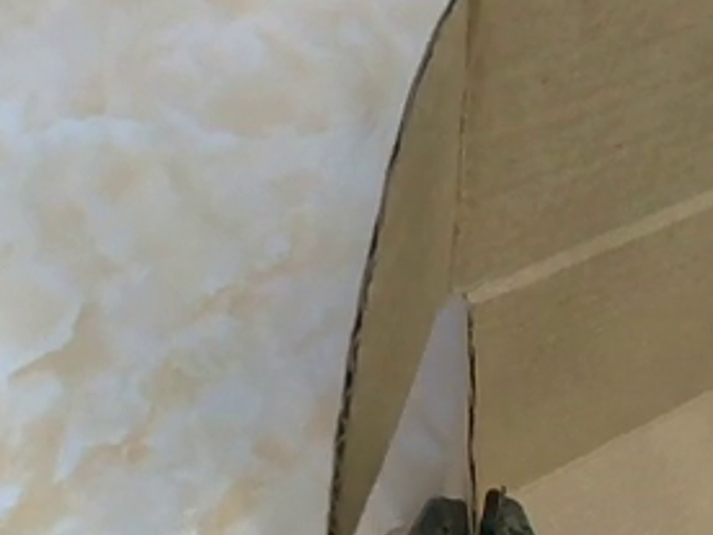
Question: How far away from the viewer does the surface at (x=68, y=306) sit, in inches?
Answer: Looks like 10.5 inches.

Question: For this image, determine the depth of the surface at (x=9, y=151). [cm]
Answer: It's 27.3 centimetres away.

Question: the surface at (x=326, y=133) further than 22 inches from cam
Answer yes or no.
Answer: No

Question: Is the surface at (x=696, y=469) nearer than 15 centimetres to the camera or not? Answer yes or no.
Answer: No

